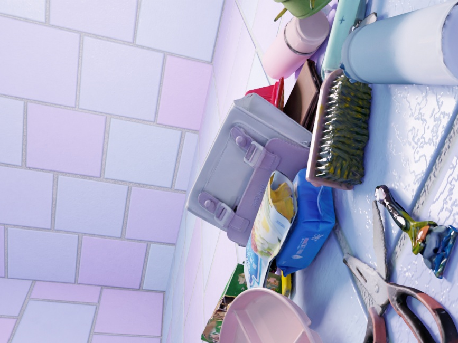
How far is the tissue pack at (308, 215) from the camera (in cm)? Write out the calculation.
Edges: (305, 169), (282, 272)
Physical span parallel to the image plane ≈ 14.4 cm
Apparent span = sqrt((305 - 282)^2 + (272 - 169)^2) = 106 px
Focal length ≈ 480 px
Distance from the camera = focal length * physical span / apparent span = 480 * 14.4 / 106 = 65.2 cm
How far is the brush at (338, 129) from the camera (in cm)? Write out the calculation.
Edges: (342, 69), (326, 186)
Physical span parallel to the image plane ≈ 14.1 cm
Apparent span = sqrt((342 - 326)^2 + (186 - 69)^2) = 118 px
Distance from the camera = focal length * physical span / apparent span = 480 * 14.1 / 118 = 57.4 cm
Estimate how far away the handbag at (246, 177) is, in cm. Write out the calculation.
Edges: (284, 113), (208, 223)
Physical span parallel to the image plane ≈ 20.2 cm
Apparent span = sqrt((284 - 208)^2 + (223 - 113)^2) = 134 px
Distance from the camera = focal length * physical span / apparent span = 480 * 20.2 / 134 = 72.4 cm
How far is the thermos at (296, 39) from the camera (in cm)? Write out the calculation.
Edges: (285, 0), (285, 77)
Physical span parallel to the image plane ≈ 13.3 cm
Apparent span = 77 - 0 = 77 px
Distance from the camera = focal length * physical span / apparent span = 480 * 13.3 / 77 = 82.9 cm
